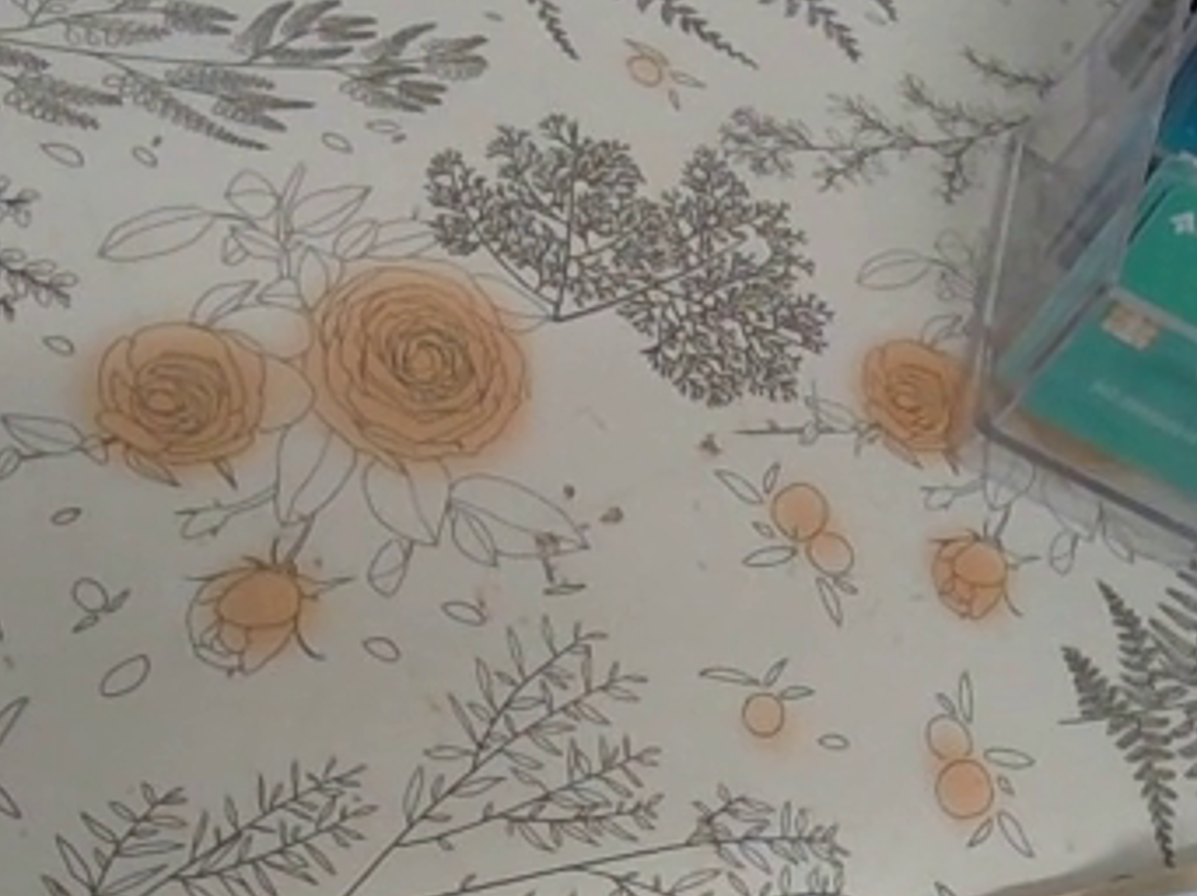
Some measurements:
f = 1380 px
- Up or down in the image: which way must the peach rose seen at x=418, y=372 move to reach the floral cloth seen at x=278, y=533?
- down
- Please say whether the peach rose seen at x=418, y=372 is narrow enough for gripper fingers that open to 7 cm. (yes/no)
- yes
